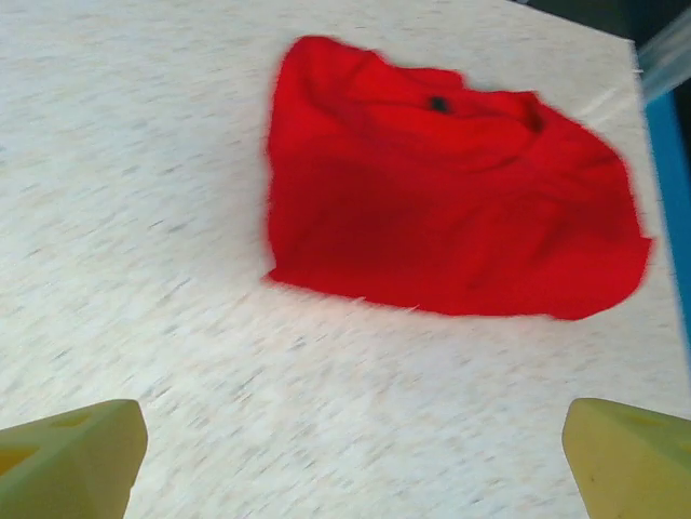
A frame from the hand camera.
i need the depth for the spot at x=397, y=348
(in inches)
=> 10.7 inches
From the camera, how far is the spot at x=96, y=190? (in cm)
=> 24.9 centimetres
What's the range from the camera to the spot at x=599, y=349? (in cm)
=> 31.2 centimetres
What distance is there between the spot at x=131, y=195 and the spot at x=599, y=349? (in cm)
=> 34.1 centimetres
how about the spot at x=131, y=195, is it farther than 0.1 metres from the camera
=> yes
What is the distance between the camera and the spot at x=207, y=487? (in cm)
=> 22.1 centimetres
